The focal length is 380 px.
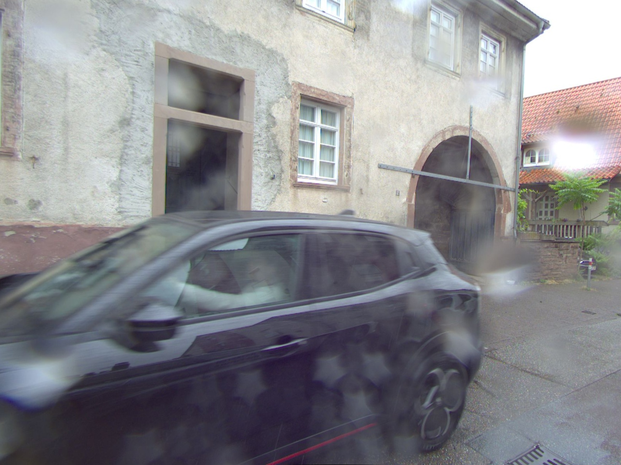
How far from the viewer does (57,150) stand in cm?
486

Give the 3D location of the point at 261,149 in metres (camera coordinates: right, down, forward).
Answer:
(-0.79, -1.31, 6.34)

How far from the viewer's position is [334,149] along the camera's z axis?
24.3 feet

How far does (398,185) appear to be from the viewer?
817 cm

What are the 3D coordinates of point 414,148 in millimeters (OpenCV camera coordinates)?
(2329, -1805, 8398)

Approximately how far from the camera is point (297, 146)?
707 centimetres

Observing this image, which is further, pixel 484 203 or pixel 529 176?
pixel 529 176

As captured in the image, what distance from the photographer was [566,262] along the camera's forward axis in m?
12.0

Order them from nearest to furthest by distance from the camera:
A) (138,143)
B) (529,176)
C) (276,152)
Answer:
(138,143)
(276,152)
(529,176)

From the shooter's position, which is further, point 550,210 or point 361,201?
point 550,210

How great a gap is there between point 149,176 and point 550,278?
37.9ft

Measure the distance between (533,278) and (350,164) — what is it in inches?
296

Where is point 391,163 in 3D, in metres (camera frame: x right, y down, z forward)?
(1.73, -1.42, 8.04)

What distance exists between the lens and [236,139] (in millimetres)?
6313

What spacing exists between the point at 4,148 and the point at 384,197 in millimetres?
6013

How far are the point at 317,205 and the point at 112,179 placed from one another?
10.8 ft

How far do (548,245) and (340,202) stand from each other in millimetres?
8190

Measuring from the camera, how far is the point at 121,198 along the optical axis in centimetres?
527

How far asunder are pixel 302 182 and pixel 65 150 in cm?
344

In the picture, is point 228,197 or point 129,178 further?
point 228,197

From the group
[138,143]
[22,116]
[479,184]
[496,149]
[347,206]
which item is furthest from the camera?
[479,184]

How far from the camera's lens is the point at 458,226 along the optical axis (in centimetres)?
1154

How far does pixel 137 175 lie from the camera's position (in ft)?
17.6
